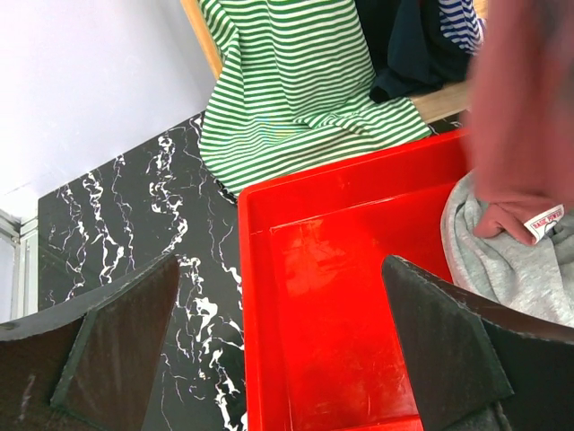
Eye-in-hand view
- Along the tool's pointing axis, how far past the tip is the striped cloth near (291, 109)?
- about 15.1in
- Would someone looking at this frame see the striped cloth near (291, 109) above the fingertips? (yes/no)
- yes
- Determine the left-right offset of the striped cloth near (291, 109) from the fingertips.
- right 0.2in
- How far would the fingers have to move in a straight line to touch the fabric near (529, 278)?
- about 9.9in
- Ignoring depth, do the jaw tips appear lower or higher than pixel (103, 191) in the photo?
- lower
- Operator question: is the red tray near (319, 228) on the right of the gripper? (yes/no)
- yes
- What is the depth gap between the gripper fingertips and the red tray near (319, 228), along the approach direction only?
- about 8.3in
